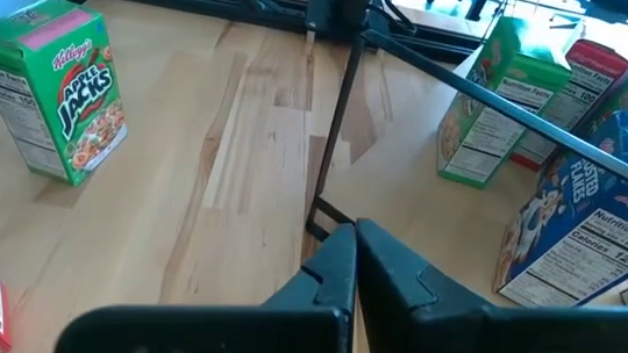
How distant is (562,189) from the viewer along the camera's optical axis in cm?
23.6

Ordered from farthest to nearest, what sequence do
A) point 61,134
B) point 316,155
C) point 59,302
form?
point 316,155 > point 61,134 > point 59,302

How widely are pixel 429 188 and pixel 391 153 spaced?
4.7cm

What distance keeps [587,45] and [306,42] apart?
34.9 centimetres

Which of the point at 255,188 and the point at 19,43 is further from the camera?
the point at 255,188

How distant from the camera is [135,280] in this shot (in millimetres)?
269

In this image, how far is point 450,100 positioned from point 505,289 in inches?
9.13

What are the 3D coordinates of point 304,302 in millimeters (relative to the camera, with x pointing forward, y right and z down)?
(60, -2, 20)

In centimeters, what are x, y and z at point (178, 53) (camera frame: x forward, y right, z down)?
(46.2, -16.6, -15.1)

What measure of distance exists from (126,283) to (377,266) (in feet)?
0.799

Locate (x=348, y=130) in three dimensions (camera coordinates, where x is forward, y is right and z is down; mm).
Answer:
(423, 39, -52)

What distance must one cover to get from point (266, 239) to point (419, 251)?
0.121 meters

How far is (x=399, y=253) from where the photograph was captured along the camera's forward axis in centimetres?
8.0

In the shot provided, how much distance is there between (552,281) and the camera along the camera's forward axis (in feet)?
0.757

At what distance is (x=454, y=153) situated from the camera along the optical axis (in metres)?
0.313

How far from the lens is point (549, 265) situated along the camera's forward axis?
22.5cm

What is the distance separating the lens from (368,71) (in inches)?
20.29

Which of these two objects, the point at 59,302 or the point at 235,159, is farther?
the point at 235,159

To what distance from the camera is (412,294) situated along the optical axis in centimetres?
6.3

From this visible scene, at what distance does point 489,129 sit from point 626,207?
116 mm

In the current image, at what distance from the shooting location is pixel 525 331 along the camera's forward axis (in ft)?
0.115

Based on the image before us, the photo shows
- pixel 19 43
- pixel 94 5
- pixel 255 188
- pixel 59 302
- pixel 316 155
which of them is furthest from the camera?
pixel 94 5
